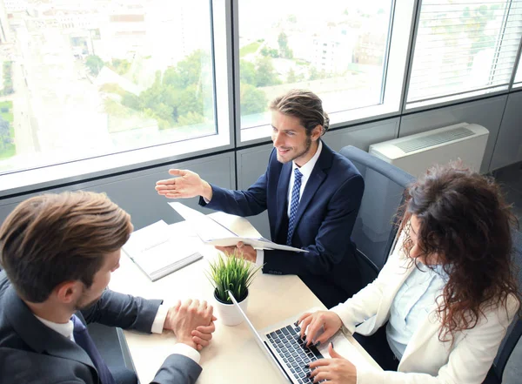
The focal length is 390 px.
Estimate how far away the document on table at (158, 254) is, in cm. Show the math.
Opposite edges: (134, 263), (188, 237)
Physical size ≈ 23.8 cm
Apparent size = √((188 - 134)² + (263 - 237)²) = 60 px
Distance from the camera = focal length × physical size / apparent size = 390 × 23.8 / 60 = 154.7 cm
